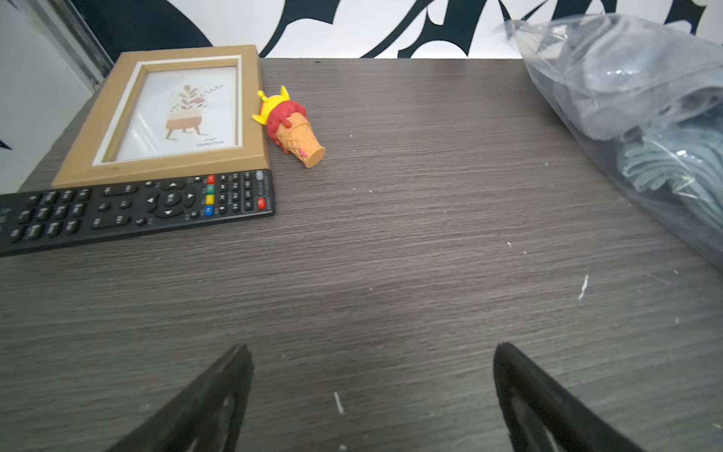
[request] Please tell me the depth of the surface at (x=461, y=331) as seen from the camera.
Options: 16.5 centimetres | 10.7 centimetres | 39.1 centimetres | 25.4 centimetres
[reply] 16.5 centimetres
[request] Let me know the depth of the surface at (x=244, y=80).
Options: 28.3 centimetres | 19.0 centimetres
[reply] 28.3 centimetres
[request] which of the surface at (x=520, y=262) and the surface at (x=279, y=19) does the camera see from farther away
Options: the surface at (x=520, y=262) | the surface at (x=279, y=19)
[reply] the surface at (x=279, y=19)
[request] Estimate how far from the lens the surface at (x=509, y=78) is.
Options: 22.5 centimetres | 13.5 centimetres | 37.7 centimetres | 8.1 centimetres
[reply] 37.7 centimetres
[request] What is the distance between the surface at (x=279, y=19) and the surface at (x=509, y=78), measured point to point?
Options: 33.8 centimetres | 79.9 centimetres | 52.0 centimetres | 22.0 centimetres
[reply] 33.8 centimetres
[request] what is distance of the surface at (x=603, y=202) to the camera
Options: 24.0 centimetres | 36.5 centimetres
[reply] 24.0 centimetres
